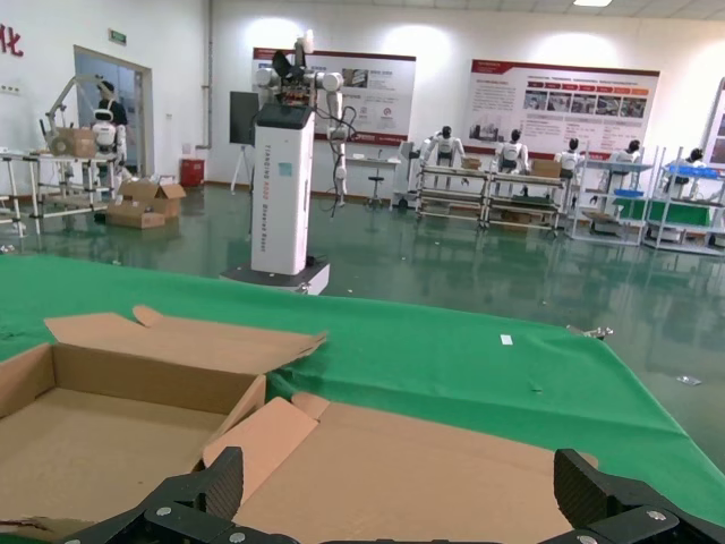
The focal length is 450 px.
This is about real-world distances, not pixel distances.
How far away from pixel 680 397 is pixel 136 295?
2.583 meters

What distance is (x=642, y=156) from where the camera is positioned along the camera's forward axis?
6.355 meters

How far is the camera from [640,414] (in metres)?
0.533

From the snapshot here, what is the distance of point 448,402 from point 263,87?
2.530 meters

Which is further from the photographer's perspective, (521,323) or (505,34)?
(505,34)

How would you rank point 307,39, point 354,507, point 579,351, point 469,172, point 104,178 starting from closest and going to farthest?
1. point 354,507
2. point 579,351
3. point 307,39
4. point 104,178
5. point 469,172

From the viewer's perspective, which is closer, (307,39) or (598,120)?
(307,39)

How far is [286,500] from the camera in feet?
1.109

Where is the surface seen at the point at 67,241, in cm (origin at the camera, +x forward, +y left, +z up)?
(401.3, 271.8, 29.8)

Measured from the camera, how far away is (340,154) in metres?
2.757

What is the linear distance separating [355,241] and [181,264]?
1790 millimetres

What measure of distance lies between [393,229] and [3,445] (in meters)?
5.202

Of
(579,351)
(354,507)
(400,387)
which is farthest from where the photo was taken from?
(579,351)

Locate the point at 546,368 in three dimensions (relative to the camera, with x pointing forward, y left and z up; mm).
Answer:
(630, -259, -134)

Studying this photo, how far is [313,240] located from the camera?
464.5cm

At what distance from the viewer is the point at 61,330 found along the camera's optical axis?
0.507 metres

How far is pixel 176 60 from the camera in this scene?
254.79 inches

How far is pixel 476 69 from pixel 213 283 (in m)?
6.615

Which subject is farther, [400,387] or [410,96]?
[410,96]

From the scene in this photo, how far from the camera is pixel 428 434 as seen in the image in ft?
1.479

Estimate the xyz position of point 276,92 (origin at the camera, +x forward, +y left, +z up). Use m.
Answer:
(2.612, 0.520, 1.077)

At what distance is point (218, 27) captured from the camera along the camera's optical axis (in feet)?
22.126

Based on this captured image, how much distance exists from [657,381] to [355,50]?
5987mm
